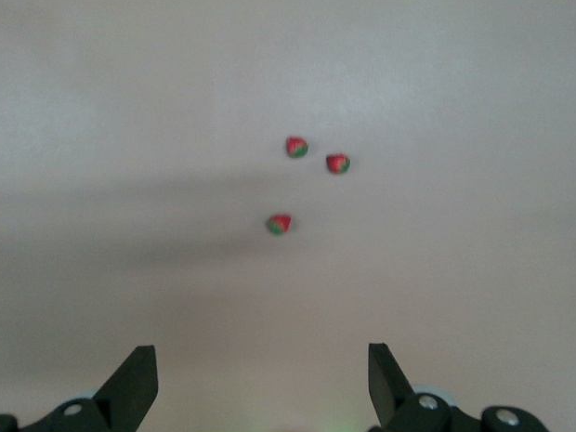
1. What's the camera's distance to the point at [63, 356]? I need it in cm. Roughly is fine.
66
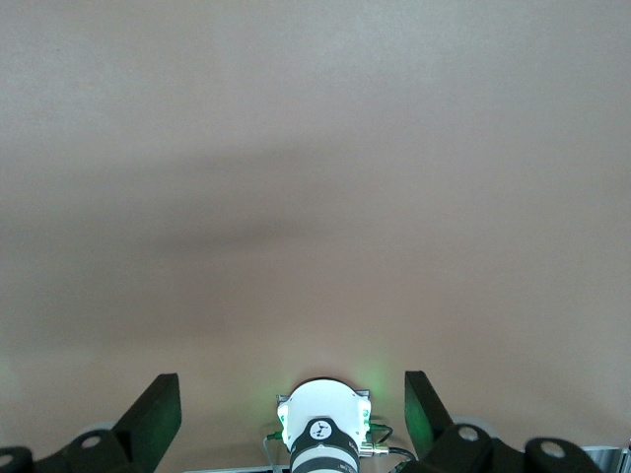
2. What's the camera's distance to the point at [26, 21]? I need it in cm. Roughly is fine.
53
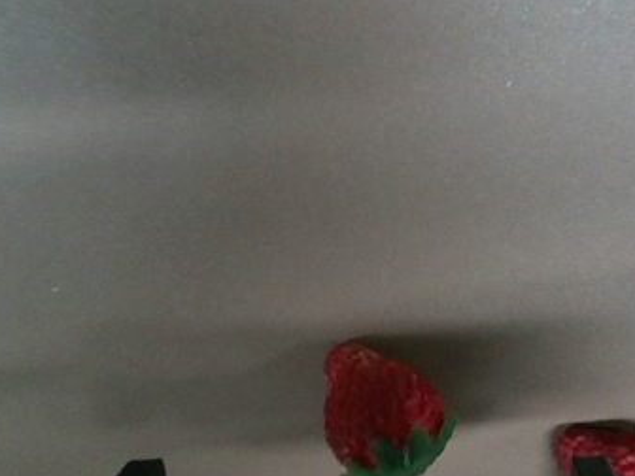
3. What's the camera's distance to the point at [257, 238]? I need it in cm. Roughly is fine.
19
